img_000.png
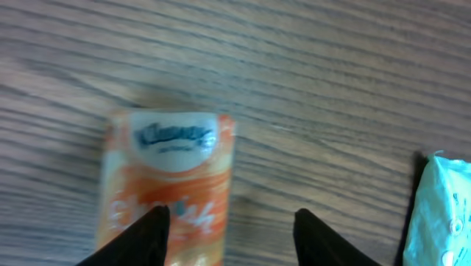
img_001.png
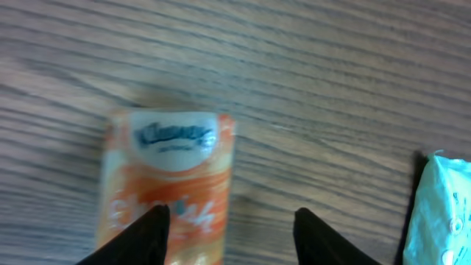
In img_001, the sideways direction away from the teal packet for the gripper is left.
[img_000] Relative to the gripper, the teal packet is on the right.
